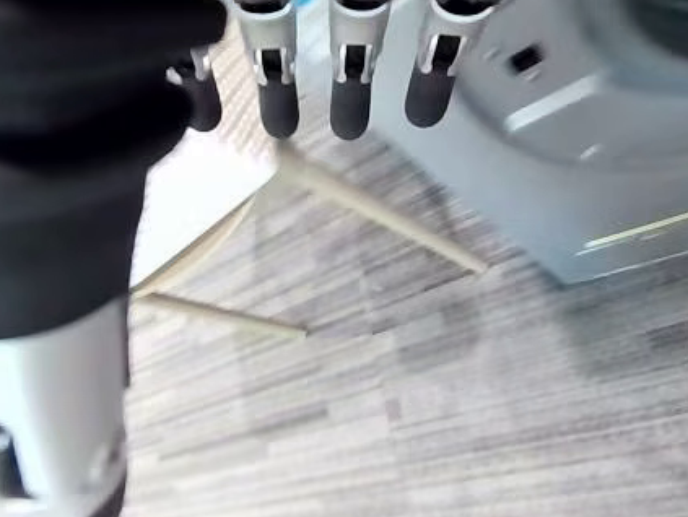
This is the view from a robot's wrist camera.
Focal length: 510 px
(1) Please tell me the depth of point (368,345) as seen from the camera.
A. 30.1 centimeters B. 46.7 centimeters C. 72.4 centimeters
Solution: C. 72.4 centimeters
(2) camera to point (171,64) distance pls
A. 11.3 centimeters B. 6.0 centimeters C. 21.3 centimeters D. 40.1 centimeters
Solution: B. 6.0 centimeters
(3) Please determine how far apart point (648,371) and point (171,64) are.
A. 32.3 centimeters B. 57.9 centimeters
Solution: B. 57.9 centimeters
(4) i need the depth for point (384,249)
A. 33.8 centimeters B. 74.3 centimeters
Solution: B. 74.3 centimeters
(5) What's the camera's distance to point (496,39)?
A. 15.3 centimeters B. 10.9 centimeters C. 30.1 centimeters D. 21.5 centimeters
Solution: D. 21.5 centimeters
